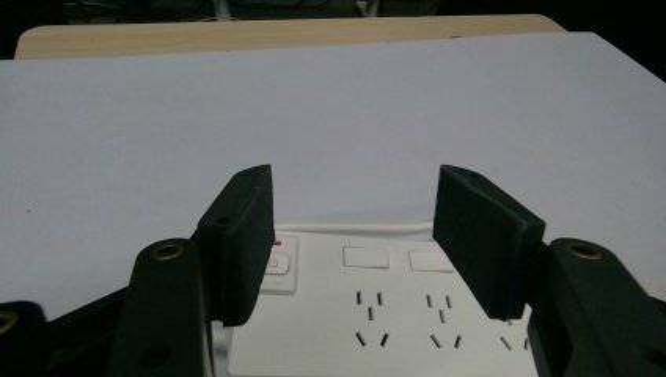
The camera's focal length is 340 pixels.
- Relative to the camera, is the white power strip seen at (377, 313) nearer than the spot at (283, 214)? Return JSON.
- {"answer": true}
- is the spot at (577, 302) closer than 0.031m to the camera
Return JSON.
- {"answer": false}
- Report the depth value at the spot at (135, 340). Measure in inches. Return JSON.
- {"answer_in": 2.0}
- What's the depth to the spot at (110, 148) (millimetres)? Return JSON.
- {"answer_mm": 274}
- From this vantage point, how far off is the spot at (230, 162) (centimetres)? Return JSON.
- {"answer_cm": 28.3}
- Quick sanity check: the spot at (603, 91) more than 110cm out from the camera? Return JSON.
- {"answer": false}
